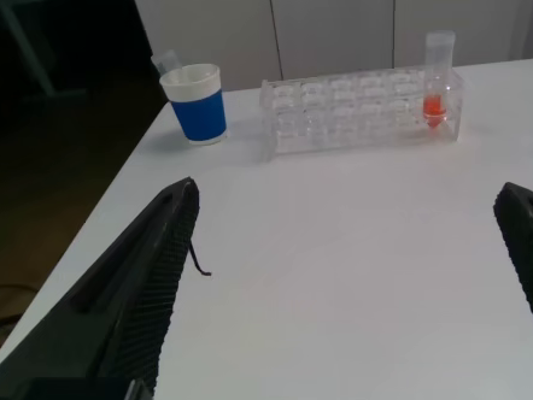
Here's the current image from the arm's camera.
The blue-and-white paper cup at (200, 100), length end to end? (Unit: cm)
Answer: Estimated 10.9 centimeters.
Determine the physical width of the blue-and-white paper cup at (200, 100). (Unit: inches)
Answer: Looks like 2.4 inches.
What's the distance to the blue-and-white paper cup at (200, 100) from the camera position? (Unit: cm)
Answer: 49.8 centimeters, roughly.
